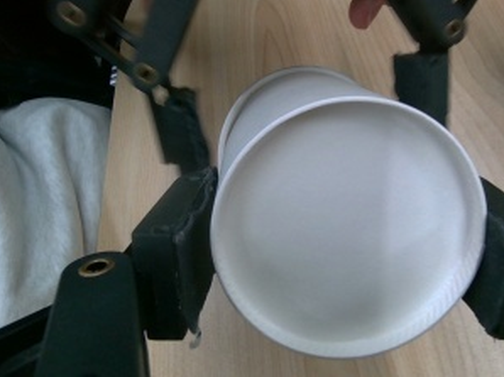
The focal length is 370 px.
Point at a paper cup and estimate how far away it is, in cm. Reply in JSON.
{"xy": [350, 210], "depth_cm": 7.4}
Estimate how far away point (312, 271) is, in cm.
7.6
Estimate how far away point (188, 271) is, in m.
0.07
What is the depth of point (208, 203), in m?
0.08
